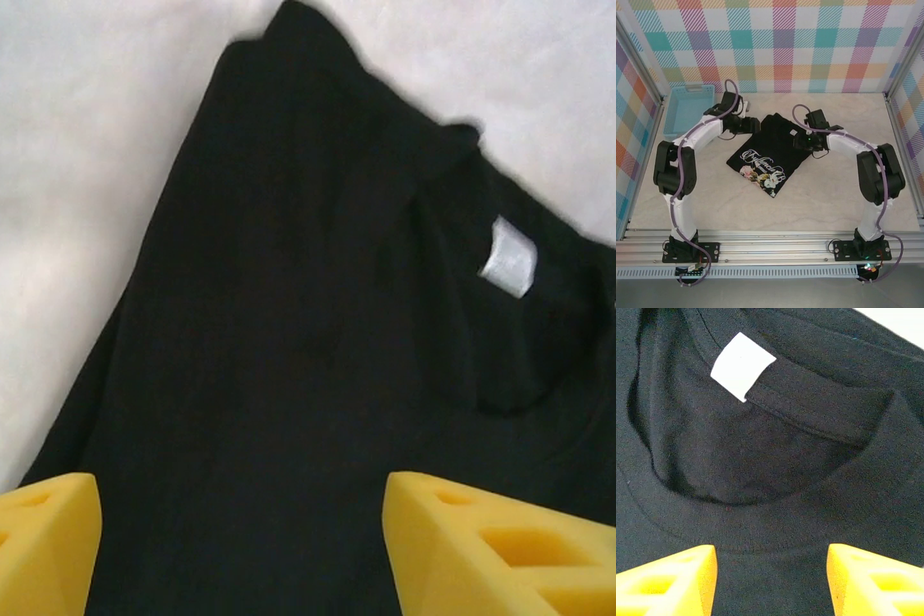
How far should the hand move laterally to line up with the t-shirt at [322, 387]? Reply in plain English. The off-center distance of the t-shirt at [322, 387] from the gripper centerline is 3.5 centimetres right.
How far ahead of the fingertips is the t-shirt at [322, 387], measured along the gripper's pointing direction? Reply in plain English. The along-axis distance from the fingertips to the t-shirt at [322, 387] works out to 10.6 centimetres.
